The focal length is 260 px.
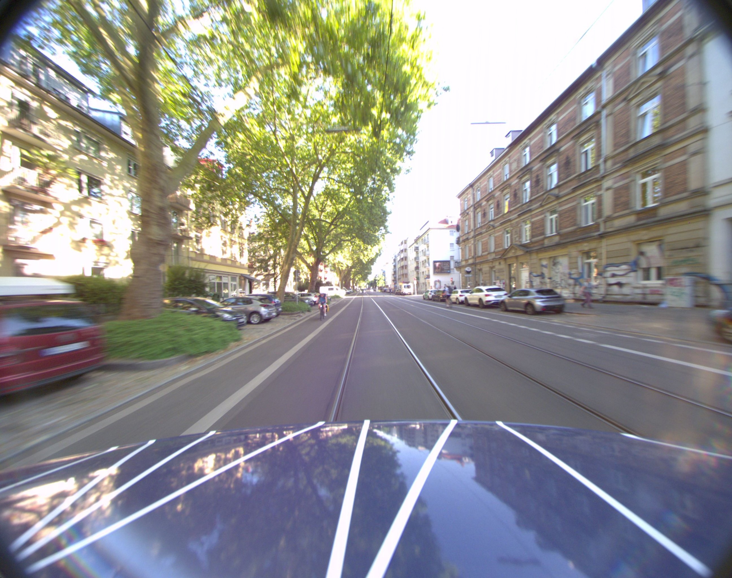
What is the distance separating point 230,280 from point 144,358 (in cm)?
2977

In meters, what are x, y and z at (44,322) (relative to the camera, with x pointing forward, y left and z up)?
(4.75, 5.98, -0.57)

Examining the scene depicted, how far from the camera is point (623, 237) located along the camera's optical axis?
14.7 meters

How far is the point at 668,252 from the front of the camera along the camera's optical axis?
41.2 feet

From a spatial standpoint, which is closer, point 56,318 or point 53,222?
point 56,318

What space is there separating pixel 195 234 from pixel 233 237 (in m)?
7.84

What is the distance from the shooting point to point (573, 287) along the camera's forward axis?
18.5m

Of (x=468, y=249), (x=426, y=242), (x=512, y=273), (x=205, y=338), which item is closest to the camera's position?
(x=205, y=338)

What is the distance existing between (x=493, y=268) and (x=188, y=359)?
1224 inches

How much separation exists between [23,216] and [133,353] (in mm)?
15069

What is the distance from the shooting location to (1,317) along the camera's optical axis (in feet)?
12.8

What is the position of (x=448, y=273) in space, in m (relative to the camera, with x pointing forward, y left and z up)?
(55.52, -17.44, 4.03)

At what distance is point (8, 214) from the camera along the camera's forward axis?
486 inches

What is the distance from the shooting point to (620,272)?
49.3ft

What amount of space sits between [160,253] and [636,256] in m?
22.0

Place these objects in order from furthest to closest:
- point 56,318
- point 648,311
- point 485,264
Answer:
point 485,264 → point 648,311 → point 56,318

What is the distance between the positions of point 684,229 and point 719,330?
29.2ft

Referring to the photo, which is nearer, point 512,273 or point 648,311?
point 648,311

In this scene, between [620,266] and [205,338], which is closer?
[205,338]

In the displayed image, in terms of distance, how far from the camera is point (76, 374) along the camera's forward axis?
4476mm

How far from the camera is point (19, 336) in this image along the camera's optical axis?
4.33 meters

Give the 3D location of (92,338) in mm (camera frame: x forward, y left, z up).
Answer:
(4834, 5164, -881)

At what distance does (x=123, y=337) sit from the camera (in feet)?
21.9
